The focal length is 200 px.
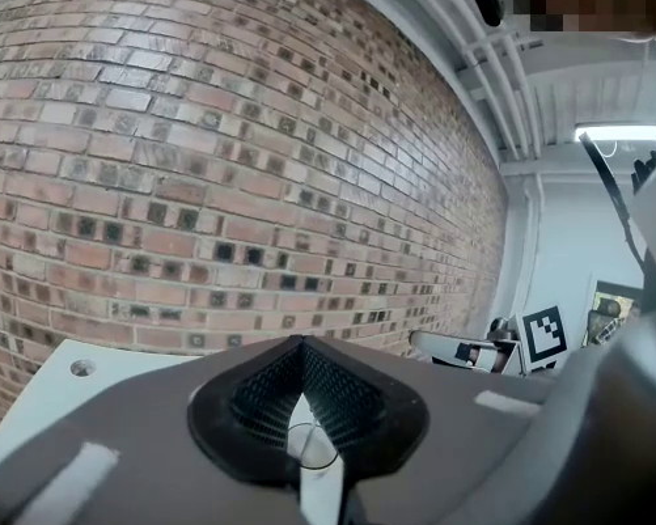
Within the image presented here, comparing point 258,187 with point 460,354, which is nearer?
point 460,354

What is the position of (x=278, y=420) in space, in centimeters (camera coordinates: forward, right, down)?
(8.5, -2.2, 8.1)

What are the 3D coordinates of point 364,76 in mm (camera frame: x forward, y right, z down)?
(564, 164, -688)

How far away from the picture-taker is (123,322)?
1.020 ft

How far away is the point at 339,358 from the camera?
0.292 ft

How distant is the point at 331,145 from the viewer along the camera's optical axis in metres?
0.541

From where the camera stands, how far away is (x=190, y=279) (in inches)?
15.47

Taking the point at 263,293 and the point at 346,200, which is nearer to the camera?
the point at 263,293

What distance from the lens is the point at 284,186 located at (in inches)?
19.02

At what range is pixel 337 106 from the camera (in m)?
0.524

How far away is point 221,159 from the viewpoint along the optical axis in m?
0.378

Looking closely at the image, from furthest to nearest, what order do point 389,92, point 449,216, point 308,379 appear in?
point 449,216 > point 389,92 > point 308,379

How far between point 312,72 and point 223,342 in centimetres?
83.6

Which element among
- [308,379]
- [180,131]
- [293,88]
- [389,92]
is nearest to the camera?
[308,379]

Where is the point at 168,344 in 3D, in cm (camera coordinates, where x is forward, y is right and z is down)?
(38.3, -38.7, 21.8)

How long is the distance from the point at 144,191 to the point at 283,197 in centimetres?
33.2

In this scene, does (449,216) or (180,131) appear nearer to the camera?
(180,131)

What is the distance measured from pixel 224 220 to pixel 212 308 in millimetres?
221

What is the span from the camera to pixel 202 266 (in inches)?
15.88

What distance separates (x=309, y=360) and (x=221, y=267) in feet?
1.350

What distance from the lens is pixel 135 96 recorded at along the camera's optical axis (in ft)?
0.720

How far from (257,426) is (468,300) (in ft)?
6.452

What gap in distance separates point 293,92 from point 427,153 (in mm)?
717
